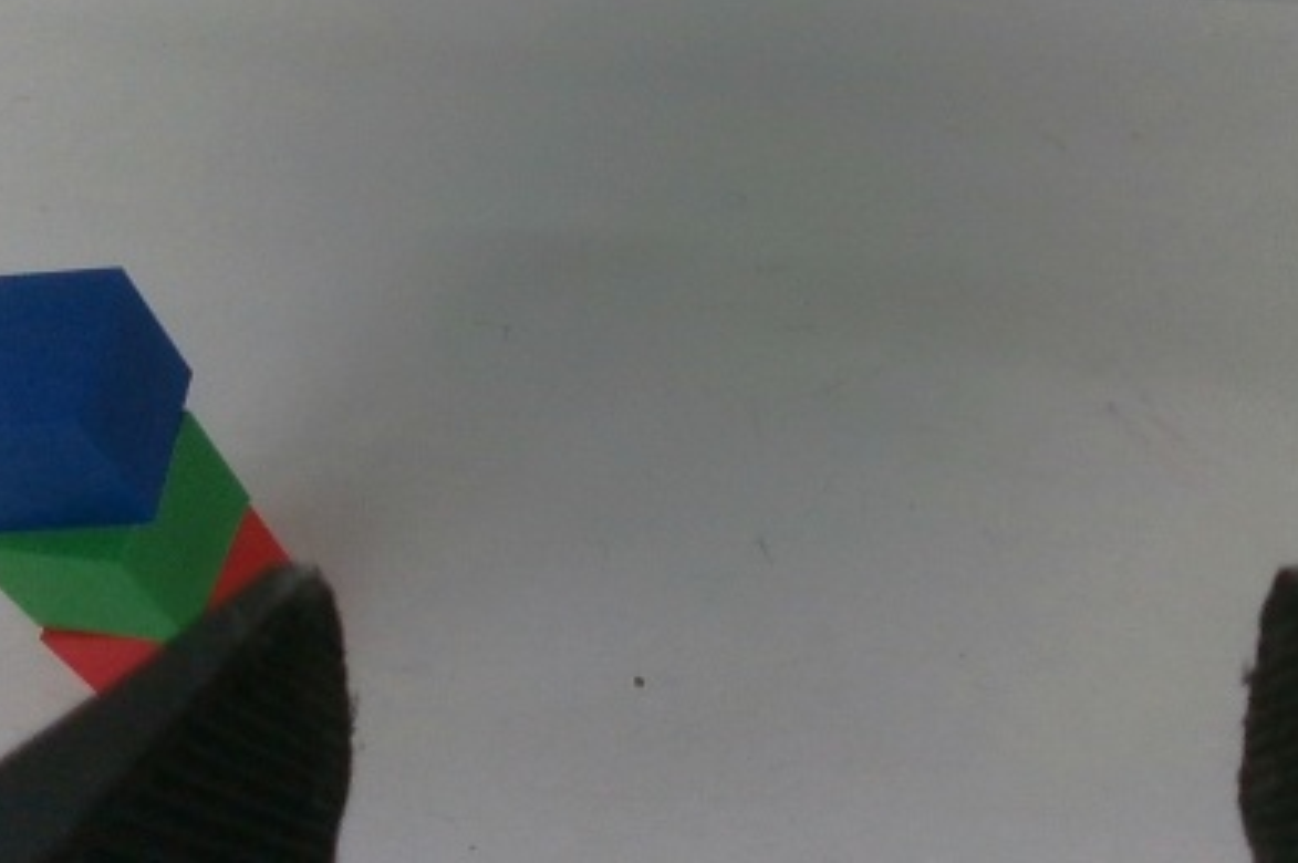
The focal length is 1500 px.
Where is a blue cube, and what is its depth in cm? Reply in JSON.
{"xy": [38, 413], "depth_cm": 37.5}
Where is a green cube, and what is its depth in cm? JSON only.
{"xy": [97, 579], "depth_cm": 41.3}
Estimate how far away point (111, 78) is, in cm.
68.3
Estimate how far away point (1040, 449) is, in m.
0.504
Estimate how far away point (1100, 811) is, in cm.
42.7
